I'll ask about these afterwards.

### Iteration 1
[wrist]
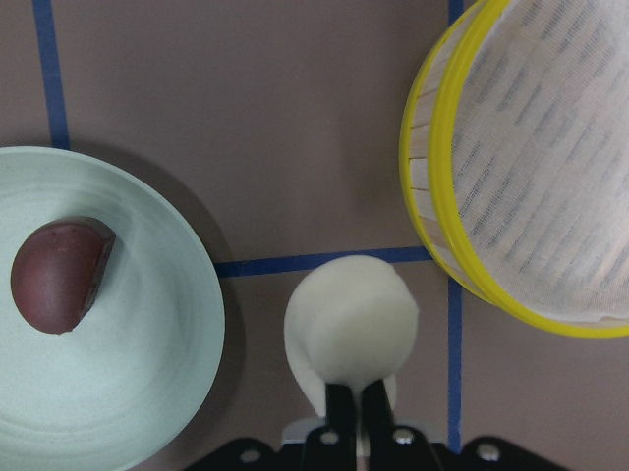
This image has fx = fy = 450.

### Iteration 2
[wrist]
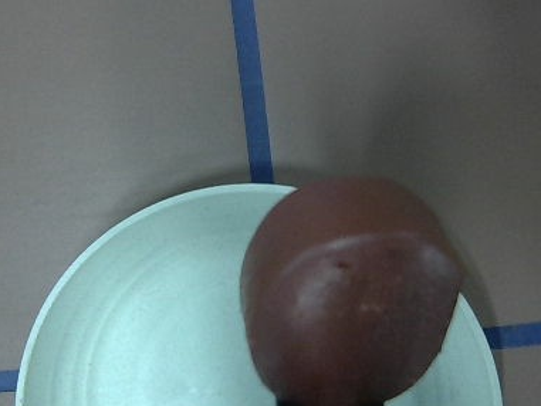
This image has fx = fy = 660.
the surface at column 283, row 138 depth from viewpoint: 11.2 inches
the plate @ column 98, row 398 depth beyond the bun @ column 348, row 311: 6.9 inches
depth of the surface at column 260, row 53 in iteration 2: 11.1 inches
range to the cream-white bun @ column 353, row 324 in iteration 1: 6.2 inches
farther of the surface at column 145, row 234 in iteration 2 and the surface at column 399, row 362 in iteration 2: the surface at column 145, row 234 in iteration 2
